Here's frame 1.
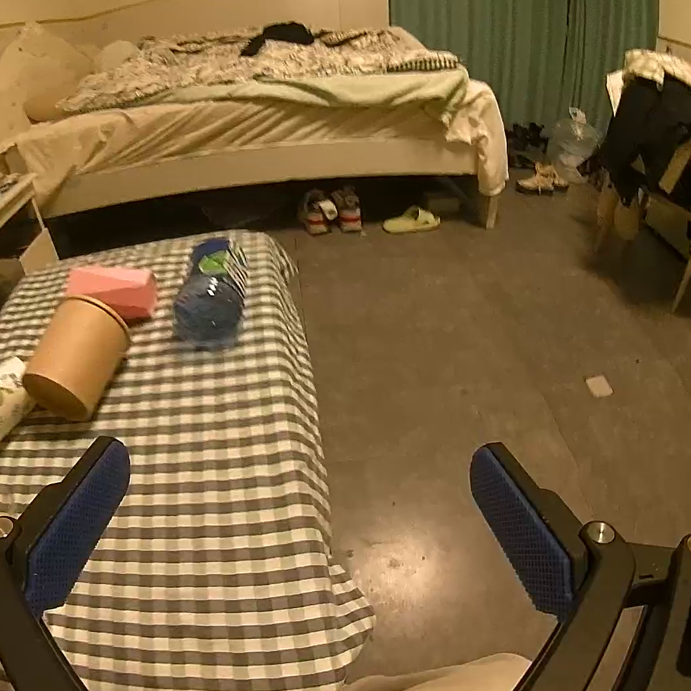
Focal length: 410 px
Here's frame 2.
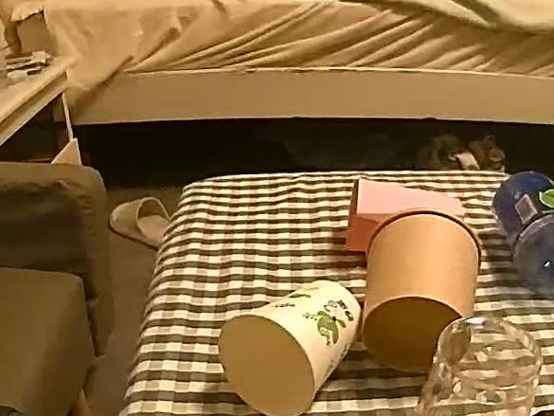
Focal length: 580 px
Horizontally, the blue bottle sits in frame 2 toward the right.
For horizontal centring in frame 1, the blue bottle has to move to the right.
